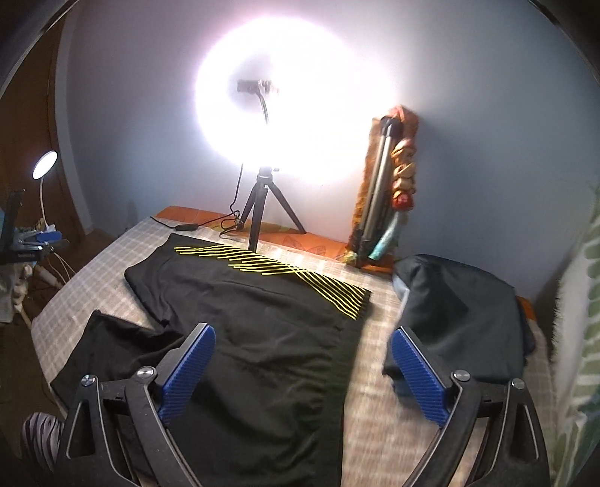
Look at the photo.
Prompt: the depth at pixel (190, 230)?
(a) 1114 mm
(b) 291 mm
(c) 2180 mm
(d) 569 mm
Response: (d) 569 mm

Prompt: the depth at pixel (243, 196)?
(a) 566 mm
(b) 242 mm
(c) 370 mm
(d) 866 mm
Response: (a) 566 mm

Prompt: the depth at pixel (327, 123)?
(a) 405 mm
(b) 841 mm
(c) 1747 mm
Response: (a) 405 mm

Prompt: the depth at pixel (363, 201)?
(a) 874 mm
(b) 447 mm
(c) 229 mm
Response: (b) 447 mm

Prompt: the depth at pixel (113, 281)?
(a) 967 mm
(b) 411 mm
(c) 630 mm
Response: (b) 411 mm

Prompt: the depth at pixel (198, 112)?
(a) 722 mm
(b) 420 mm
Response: (b) 420 mm

